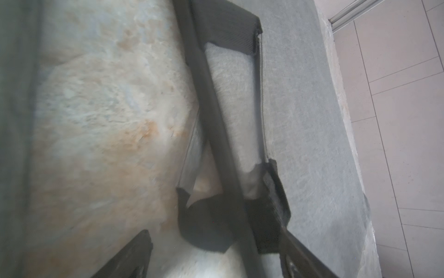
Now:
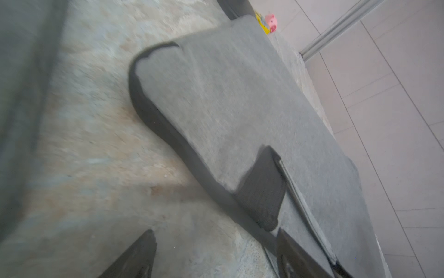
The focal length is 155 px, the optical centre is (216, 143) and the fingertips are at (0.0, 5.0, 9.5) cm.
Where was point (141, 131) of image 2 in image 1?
[147, 157]
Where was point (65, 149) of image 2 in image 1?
[63, 197]
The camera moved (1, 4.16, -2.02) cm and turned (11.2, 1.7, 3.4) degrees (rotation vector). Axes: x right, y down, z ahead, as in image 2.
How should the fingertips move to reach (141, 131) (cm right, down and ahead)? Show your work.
Match in image 1: (147, 157)
Lens distortion: small
Corrected for the turn = (147, 157) rotated by (-11.2, -1.7, -3.4) degrees = (140, 193)
Shift in y = 193 - 131 = 62 px
Pixels from centre = 193 - 143 = 50 px
Depth = (focal length · move down - pixels from centre · move ahead) / shift = (155 · 4.16 - 50 · (-2.02)) / 62 = (644.8 - (-101)) / 62 = 745.8 / 62 = 12.0 cm
Right of the camera = (x - centre x) · depth / focal length = (141 - 216) · 12.0 / 155 = -5.8 cm
Down from the camera = (y - centre y) · depth / focal length = (131 - 143) · 12.0 / 155 = -0.9 cm
Offset = (right, down, depth) - fingertips = (-5.8, -0.9, 12.0) - (0.0, 5.0, 9.5) = (-5.8, -5.9, 2.5) cm
Between the fingers? no
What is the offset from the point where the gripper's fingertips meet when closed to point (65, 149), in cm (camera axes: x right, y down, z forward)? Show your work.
Match in image 1: (63, 197)
Lens distortion: small
Corrected for the turn = (63, 197) rotated by (-11.2, -1.7, -3.4) degrees = (42, 247)
Shift in y = 247 - 149 = 98 px
Pixels from centre = 247 - 143 = 104 px
Depth = (focal length · move down - pixels from centre · move ahead) / shift = (155 · 4.16 - 104 · (-2.02)) / 98 = (644.8 - (-210.08)) / 98 = 854.88 / 98 = 8.7 cm
Right of the camera = (x - centre x) · depth / focal length = (65 - 216) · 8.7 / 155 = -8.5 cm
Down from the camera = (y - centre y) · depth / focal length = (149 - 143) · 8.7 / 155 = 0.3 cm
Offset = (right, down, depth) - fingertips = (-8.5, 0.3, 8.7) - (0.0, 5.0, 9.5) = (-8.5, -4.7, -0.8) cm
Between the fingers? no
